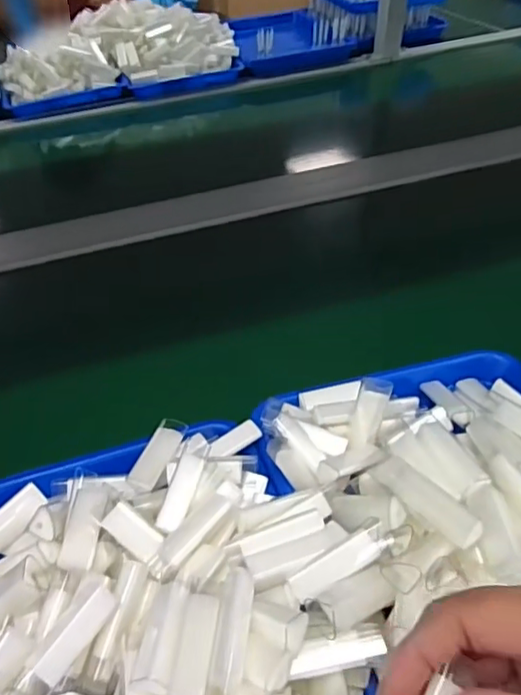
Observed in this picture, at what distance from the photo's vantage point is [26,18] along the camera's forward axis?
1.35 meters

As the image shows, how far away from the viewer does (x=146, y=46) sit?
1112 mm

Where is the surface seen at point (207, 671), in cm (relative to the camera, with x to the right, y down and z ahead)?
(-2.7, 15.9, 27.5)

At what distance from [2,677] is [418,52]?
1322mm

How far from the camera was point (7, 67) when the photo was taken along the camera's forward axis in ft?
3.64

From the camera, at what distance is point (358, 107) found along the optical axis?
131.8cm

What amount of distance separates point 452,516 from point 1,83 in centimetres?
115.5

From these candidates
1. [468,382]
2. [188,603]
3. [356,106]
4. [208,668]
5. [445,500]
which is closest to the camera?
[208,668]

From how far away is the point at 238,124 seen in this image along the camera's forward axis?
1.33 m

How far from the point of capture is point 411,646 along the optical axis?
0.20 meters

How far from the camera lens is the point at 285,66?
3.827 feet

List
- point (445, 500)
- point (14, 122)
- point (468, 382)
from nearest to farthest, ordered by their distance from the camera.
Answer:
1. point (445, 500)
2. point (468, 382)
3. point (14, 122)

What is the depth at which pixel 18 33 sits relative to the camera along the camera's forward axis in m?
1.36

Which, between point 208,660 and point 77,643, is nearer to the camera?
point 208,660

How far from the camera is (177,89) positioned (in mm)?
1141

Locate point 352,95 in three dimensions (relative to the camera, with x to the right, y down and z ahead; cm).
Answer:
(19.3, -54.8, 128.8)

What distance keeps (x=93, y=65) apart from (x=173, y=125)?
21.3 cm

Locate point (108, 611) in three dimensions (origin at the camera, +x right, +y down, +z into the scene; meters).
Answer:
(-0.090, 0.154, 0.322)

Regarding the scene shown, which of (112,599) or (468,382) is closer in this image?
(112,599)

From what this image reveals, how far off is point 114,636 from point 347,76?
120.8 centimetres

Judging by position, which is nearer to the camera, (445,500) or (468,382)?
(445,500)

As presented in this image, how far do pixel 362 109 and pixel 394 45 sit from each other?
0.15 m

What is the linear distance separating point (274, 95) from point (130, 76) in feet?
0.99
